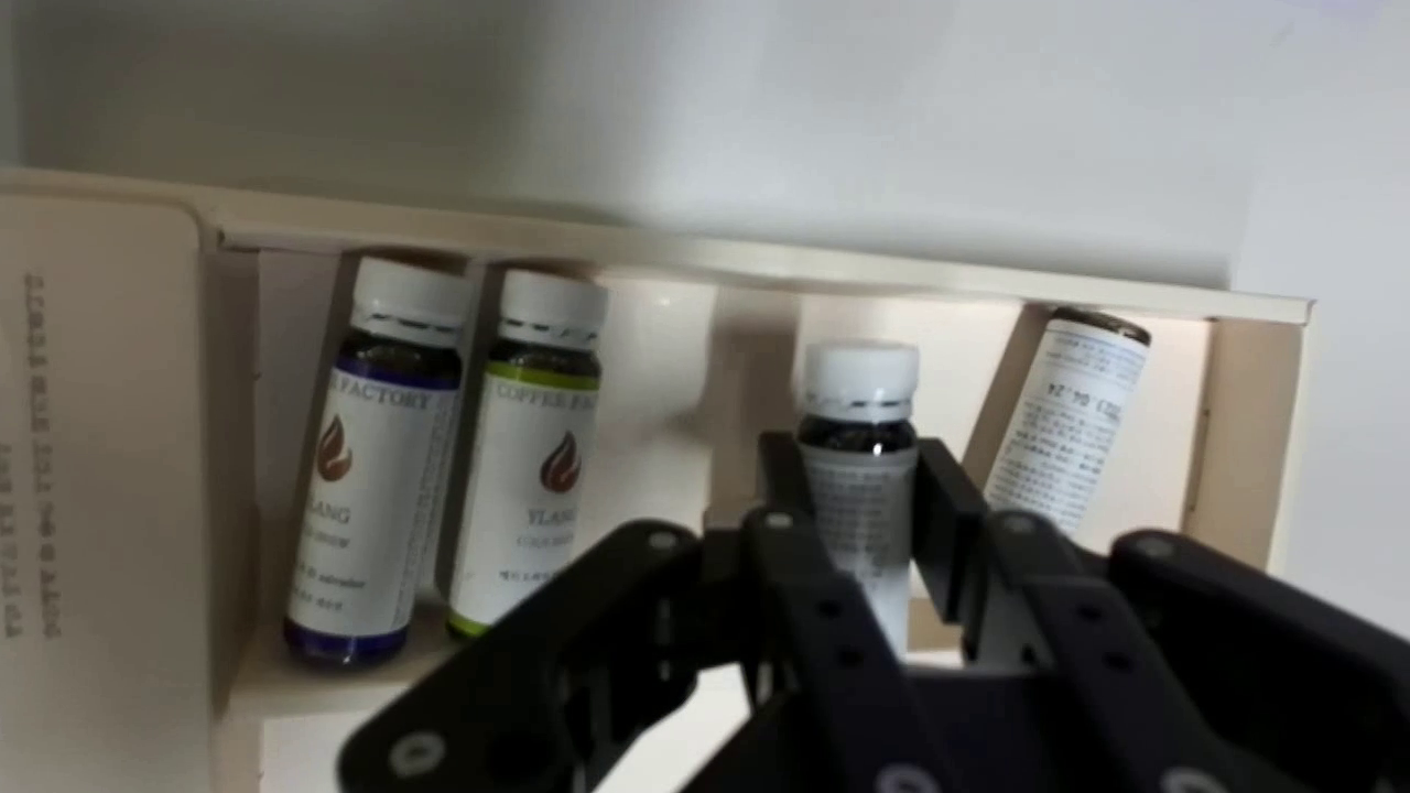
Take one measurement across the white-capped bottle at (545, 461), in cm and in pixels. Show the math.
Actual size ≈ 2.2 cm
Edges: (474, 450), (585, 468)
Size in the image = √((585 - 474)² + (468 - 450)²) = 112 px
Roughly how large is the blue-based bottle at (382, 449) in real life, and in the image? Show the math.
Actual size ≈ 7.8 cm
Edges: (346, 665), (414, 266)
Size in the image = √((414 - 346)² + (665 - 266)²) = 405 px
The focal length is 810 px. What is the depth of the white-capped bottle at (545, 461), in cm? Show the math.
Distance = focal length · actual size / size in the image = 810 · 2.2 / 112 = 15.9 cm
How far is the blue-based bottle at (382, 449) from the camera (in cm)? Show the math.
Distance = focal length · actual size / size in the image = 810 · 7.8 / 405 = 15.6 cm
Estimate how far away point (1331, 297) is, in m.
0.238
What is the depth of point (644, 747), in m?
0.203
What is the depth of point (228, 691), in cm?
15.3
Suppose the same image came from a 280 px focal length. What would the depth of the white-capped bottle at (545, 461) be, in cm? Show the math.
Distance = focal length · actual size / size in the image = 280 · 2.2 / 112 = 5.5 cm
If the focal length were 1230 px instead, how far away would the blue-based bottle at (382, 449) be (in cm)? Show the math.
Distance = focal length · actual size / size in the image = 1230 · 7.8 / 405 = 23.7 cm
